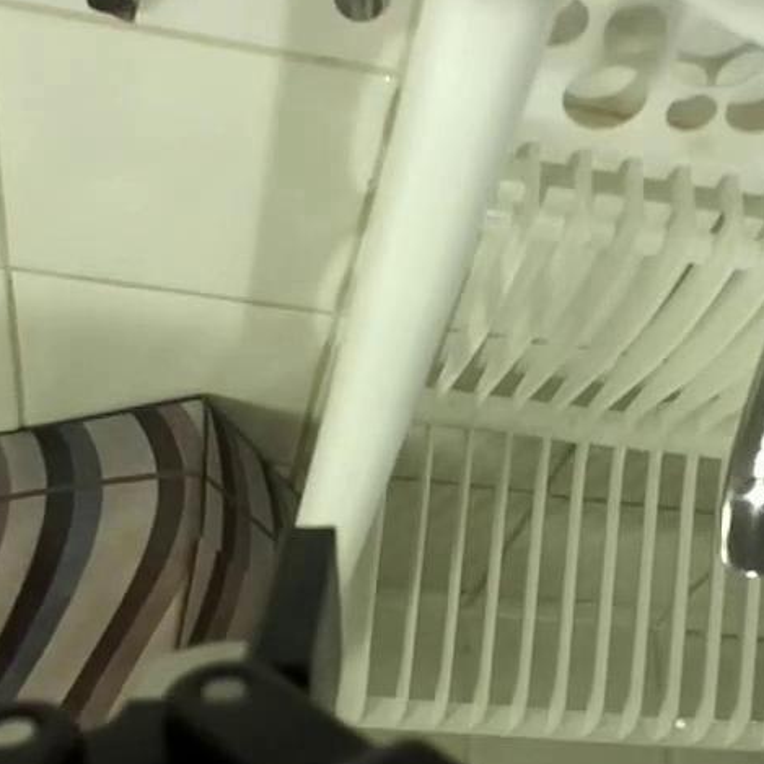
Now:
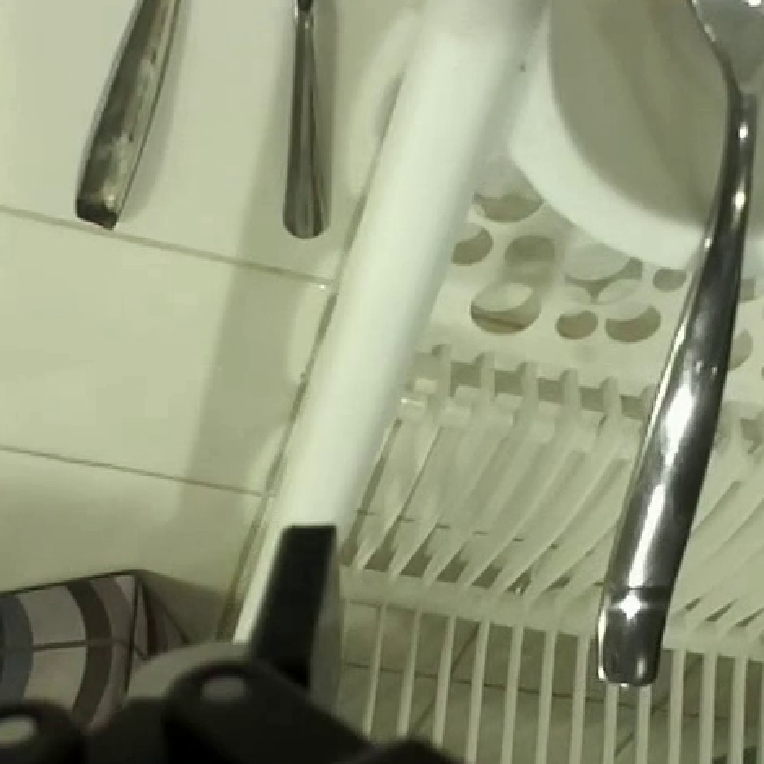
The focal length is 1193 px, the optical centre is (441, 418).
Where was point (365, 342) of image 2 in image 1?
[431, 179]
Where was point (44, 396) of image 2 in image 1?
[83, 216]
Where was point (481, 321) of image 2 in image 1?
[575, 112]
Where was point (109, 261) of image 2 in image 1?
[135, 59]
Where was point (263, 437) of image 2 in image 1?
[329, 251]
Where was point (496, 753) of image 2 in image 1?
[598, 560]
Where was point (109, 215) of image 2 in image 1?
[127, 3]
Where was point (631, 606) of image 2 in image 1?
[759, 496]
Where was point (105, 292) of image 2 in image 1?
[134, 96]
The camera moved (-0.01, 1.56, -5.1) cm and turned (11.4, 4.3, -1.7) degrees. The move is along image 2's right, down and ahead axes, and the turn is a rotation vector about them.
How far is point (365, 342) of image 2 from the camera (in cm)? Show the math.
In image 1: (431, 179)
Lens distortion: small
Corrected for the turn = (431, 179) rotated by (-11.4, -4.3, 1.7) degrees = (346, 418)
Parallax in y = 418 − 342 = 76 px
Pixels from centre = 418 − 418 = 0 px
Depth = (focal length × move down − pixels from centre × move ahead) ÷ parallax = (1193 × 1.56 − 0 × (-5.1)) ÷ 76 = (1861.08 − 0) ÷ 76 = 1861.08 ÷ 76 = 24.5 cm
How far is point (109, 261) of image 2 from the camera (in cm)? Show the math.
In image 1: (135, 59)
Lens distortion: small
Corrected for the turn = (135, 59) rotated by (-11.4, -4.3, 1.7) degrees = (59, 292)
Parallax in x = 59 − 109 = -50 px
Pixels from centre = 59 − 441 = -382 px
Depth = (focal length × move right − pixels from centre × move ahead) ÷ parallax = (1193 × (-0.01) − (-382) × (-5.1)) ÷ (-50) = (-11.93 − 1948.2) ÷ (-50) = -1960.13 ÷ (-50) = 39.2 cm
